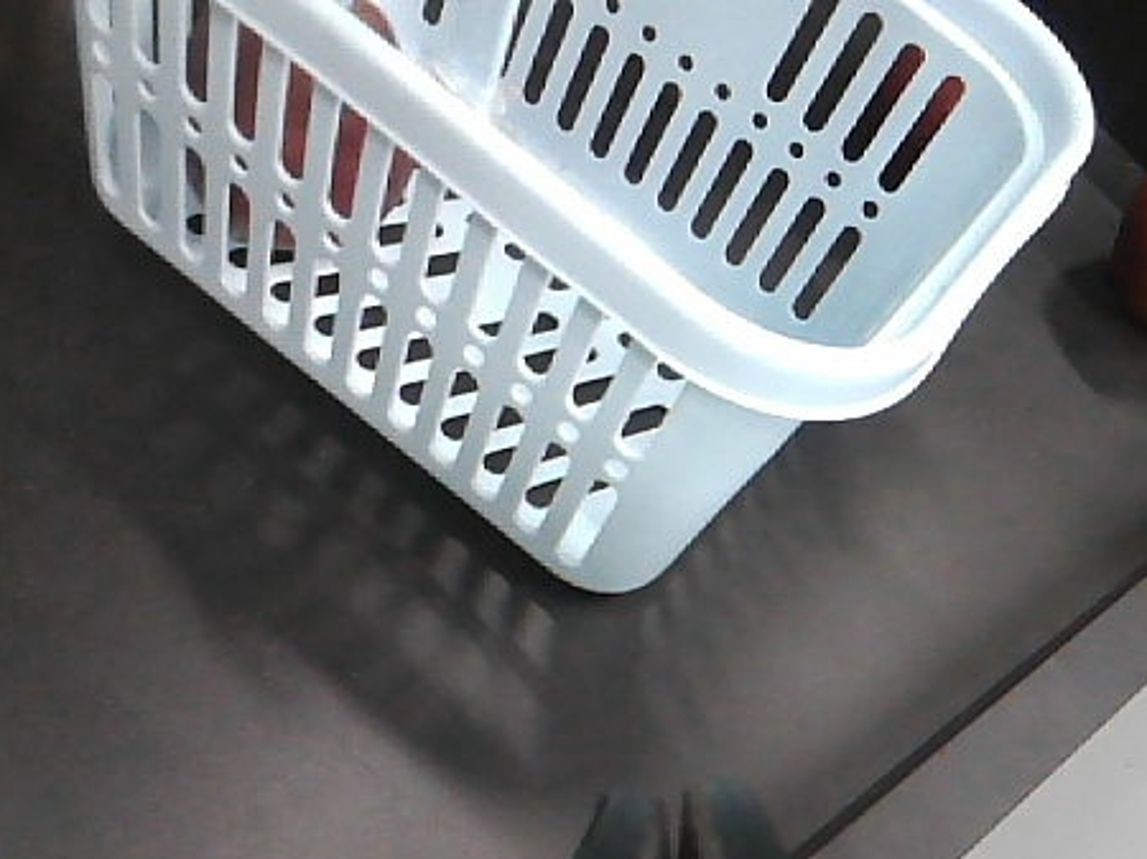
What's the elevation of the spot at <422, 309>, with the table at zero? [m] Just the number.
0.073
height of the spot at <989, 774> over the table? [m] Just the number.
0.062
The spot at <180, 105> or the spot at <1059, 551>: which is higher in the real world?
spot at <180, 105>
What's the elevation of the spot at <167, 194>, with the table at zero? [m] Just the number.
0.043
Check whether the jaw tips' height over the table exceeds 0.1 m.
yes
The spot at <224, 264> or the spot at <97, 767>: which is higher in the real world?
spot at <224, 264>
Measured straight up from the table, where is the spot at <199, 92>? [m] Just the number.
0.080
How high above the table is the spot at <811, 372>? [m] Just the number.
0.146
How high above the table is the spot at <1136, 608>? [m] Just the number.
0.063
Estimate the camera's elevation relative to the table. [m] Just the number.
0.325
